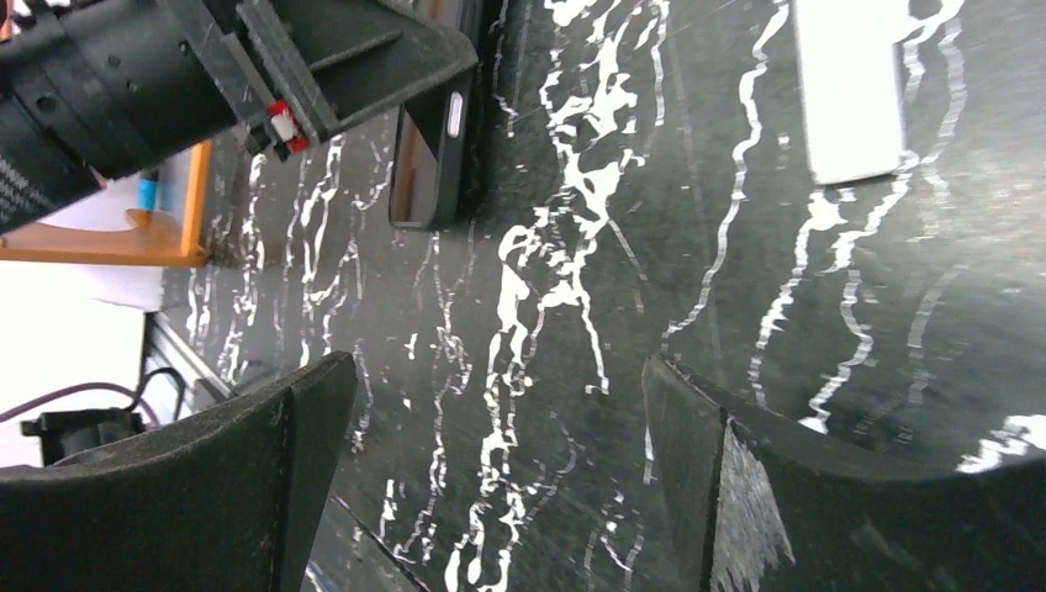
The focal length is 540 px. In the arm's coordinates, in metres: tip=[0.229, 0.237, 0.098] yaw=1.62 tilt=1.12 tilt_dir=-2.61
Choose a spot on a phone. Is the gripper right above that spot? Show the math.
Phone: pixel (433, 114)
Spot straight below the gripper: (651, 351)
Gap right in the picture ≈ -0.100 m
Gap up in the picture ≈ 0.115 m
Picture right, in the arm's axes = (cos(yaw), sin(yaw)) = (cos(1.62), sin(1.62)) = (-0.049, 0.999)
Picture up, in the arm's axes = (-sin(yaw), cos(yaw)) = (-0.999, -0.049)
Move = gap right · picture right + gap up · picture up = -0.100 · (-0.049, 0.999) + 0.115 · (-0.999, -0.049) = (-0.110, -0.106) m
Goal = tip + move = (0.229, 0.237) + (-0.110, -0.106) = (0.119, 0.131) m
Length of the move = √((-0.110)² + (-0.106)²) = 0.153 m
Lined up (within 0.02 m)? 0.153 ≥ 0.02, so no
